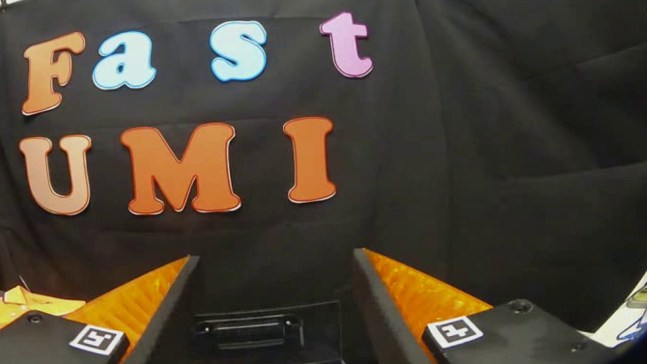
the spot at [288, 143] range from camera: 1.04 meters
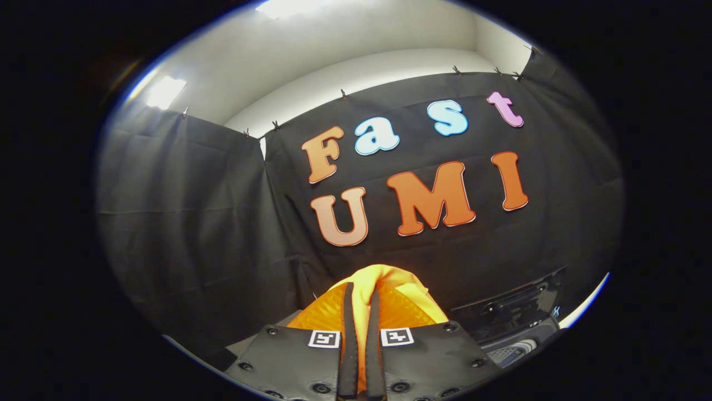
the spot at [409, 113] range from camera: 0.84 meters
